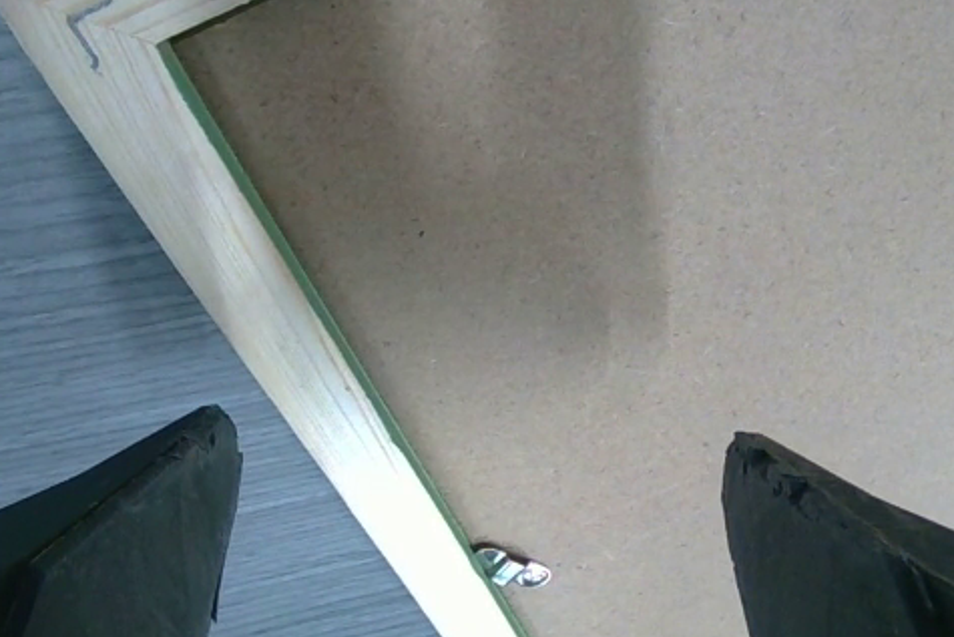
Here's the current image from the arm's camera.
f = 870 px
Is the small metal clip inside 20 centimetres of the manipulator's finger tips?

Yes.

